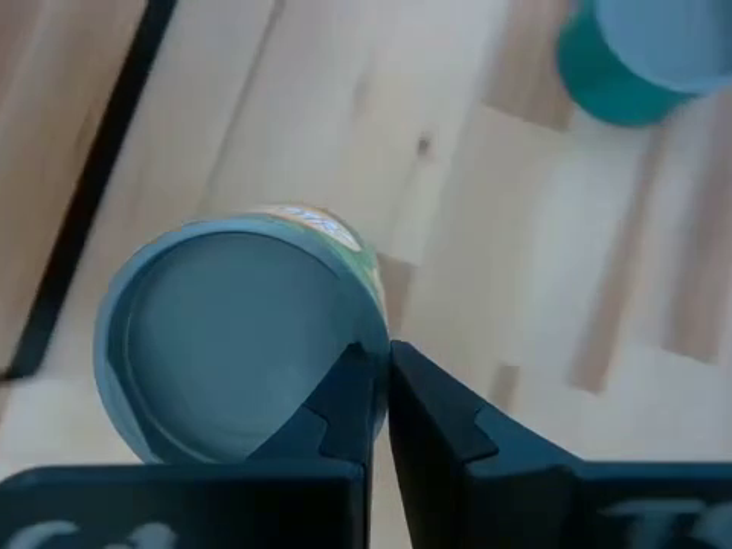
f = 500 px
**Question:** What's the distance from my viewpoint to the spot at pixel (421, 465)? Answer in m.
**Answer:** around 0.076 m

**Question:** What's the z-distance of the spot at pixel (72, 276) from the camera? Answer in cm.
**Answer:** around 18.5 cm

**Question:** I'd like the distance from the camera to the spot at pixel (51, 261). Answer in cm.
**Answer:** around 18.5 cm

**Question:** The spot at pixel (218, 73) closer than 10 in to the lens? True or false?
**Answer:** true

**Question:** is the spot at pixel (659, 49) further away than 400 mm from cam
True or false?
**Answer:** false

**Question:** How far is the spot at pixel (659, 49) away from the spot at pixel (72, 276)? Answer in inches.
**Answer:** around 9.5 in

